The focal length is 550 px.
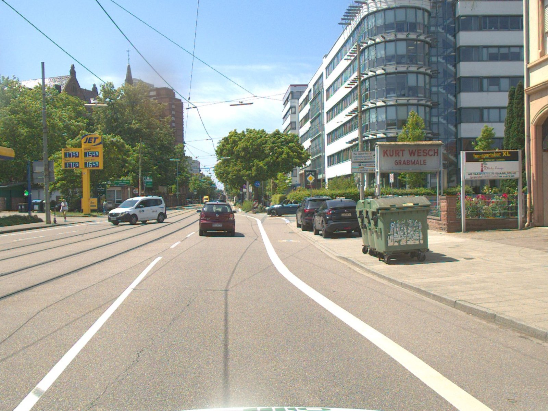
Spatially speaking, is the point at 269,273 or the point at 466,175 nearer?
the point at 269,273

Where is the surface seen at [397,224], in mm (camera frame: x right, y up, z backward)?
(2838, -427, -12830)

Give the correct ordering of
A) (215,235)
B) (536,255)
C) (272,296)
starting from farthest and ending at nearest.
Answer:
(215,235) → (536,255) → (272,296)

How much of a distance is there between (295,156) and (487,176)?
41661 millimetres

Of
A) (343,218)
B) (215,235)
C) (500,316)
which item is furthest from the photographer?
(215,235)

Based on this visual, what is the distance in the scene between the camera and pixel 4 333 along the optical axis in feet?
21.4

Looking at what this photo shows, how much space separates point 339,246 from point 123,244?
772cm

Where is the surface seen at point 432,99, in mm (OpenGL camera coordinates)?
(17753, 11394, -62679)

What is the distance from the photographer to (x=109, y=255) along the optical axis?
16.2 meters

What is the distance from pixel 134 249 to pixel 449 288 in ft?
37.3

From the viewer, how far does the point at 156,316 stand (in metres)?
7.52

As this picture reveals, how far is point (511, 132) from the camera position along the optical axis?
21945 millimetres

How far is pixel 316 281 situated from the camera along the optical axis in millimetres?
10745

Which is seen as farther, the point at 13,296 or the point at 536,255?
the point at 536,255

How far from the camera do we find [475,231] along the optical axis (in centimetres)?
2077

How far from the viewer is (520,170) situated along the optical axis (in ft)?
68.3

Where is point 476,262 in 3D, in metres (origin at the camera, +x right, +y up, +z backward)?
(4.42, -1.18, -12.21)

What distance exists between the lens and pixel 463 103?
59.2 metres

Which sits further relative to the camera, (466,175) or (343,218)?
(343,218)

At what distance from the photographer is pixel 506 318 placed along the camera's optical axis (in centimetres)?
720

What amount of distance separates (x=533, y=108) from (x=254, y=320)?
17.3 metres

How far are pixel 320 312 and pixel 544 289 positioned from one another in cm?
363

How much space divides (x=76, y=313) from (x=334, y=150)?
69.7 metres
